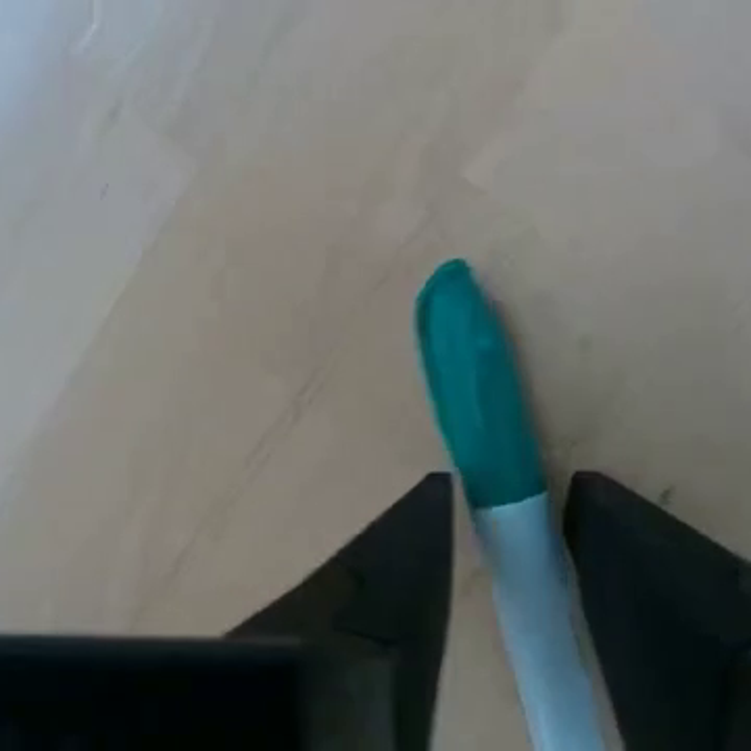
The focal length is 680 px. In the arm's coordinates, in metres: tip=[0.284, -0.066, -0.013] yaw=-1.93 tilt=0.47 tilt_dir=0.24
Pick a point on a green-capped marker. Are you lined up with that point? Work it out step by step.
Green-capped marker: at (478, 407)
Spot straight below the gripper: (494, 500)
Error right in the image ≈ 0.001 m
Error up in the image ≈ 0.015 m
Image right, in the arm's axes = (cos(yaw), sin(yaw)) = (cos(-1.93), sin(-1.93)) = (-0.352, -0.936)
Image up, in the arm's axes = (-sin(yaw), cos(yaw)) = (0.936, -0.352)
Move = error right × image right + error up × image up = 0.001 × (-0.352, -0.936) + 0.015 × (0.936, -0.352) = (0.014, -0.006) m
Target = tip + move = (0.284, -0.066) + (0.014, -0.006) = (0.298, -0.072) m
Distance to move = √(0.014² + (-0.006)²) = 0.015 m
Lined up (within 0.02 m)? 0.015 < 0.02, so yes
